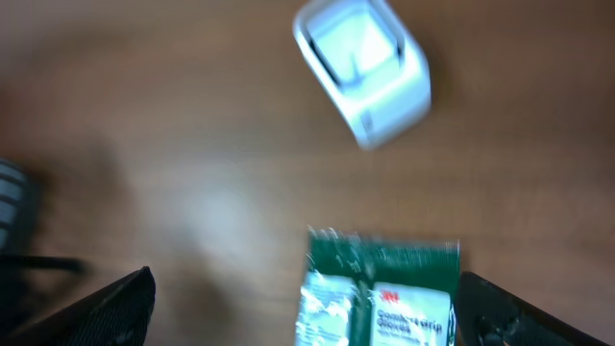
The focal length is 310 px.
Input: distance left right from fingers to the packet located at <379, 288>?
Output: 2.6 inches to the right
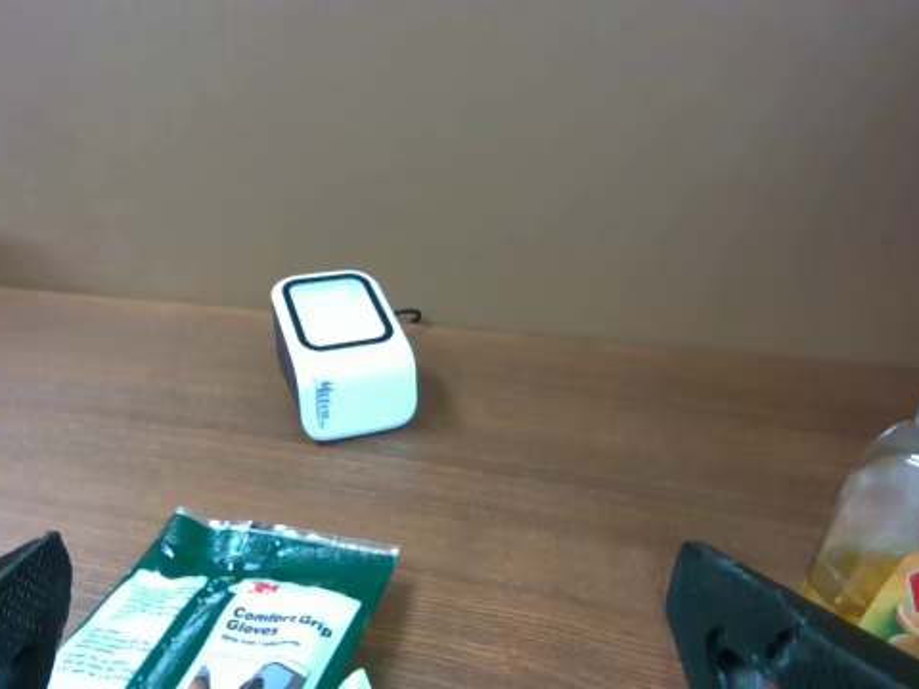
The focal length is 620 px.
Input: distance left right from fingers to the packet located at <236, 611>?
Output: 2.5 inches to the left
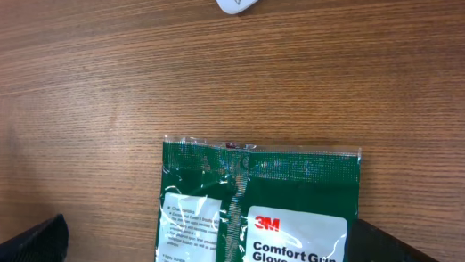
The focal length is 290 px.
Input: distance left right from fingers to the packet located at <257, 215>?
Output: 1.3 inches to the right
